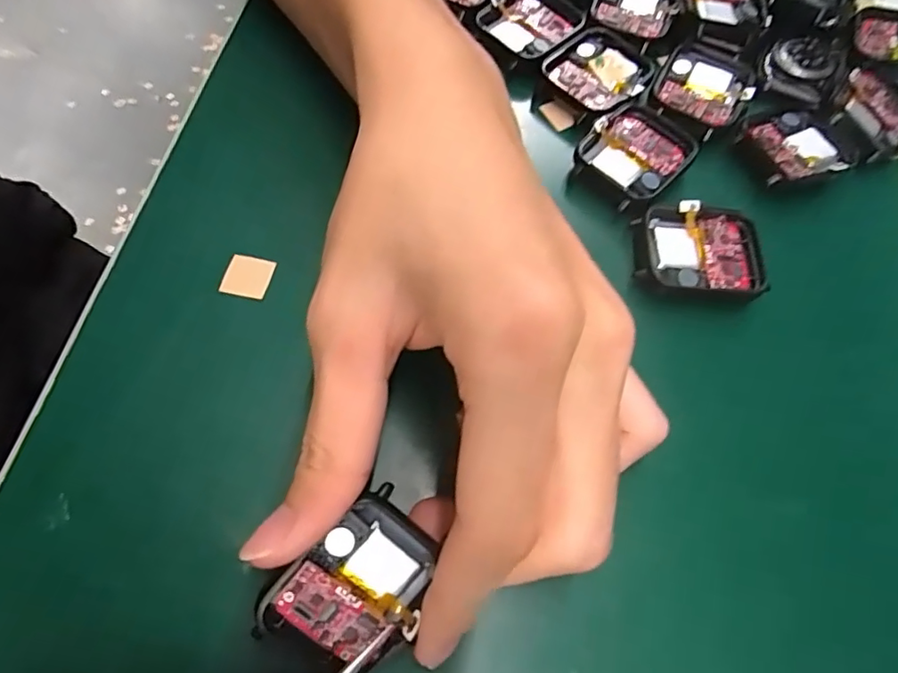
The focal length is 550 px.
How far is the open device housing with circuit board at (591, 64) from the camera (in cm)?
23.1
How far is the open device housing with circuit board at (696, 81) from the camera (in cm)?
23.4
